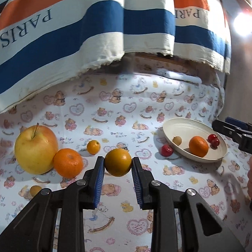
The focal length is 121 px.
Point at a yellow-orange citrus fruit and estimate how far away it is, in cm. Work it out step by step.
Position in the image: (118, 162)
Opposite edges: (105, 169), (130, 155)
Size in pixels = sqrt((130 - 105)^2 + (169 - 155)^2) = 29 px
Physical size ≈ 2.7 cm
Distance from the camera = focal length * physical size / size in pixels = 121 * 2.7 / 29 = 11.3 cm
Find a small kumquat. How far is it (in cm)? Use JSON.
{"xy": [93, 147], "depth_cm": 23.0}
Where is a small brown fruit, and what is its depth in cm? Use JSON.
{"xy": [35, 190], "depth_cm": 13.3}
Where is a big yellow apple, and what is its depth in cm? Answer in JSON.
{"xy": [36, 149], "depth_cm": 15.0}
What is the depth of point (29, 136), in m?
0.166
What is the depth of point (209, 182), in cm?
16.4
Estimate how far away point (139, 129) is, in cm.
33.1
